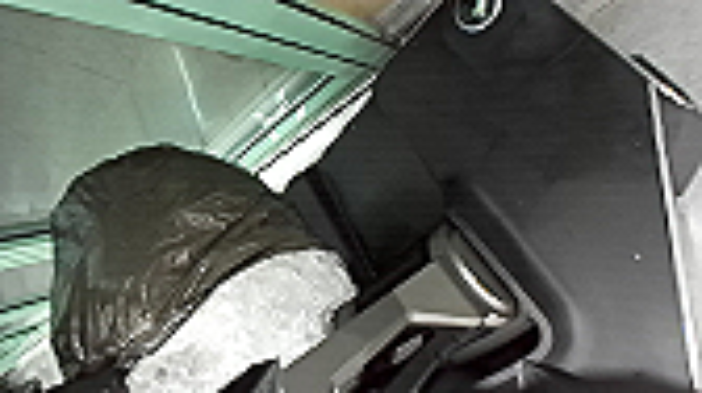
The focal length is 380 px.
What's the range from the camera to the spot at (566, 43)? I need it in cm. 39.7 centimetres.
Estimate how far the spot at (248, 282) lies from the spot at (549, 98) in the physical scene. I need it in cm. 36.8 centimetres.
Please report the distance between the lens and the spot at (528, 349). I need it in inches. 16.4 inches.
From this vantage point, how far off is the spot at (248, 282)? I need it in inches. 14.0 inches.
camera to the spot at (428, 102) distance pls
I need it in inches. 19.2 inches.
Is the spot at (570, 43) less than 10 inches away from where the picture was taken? No.
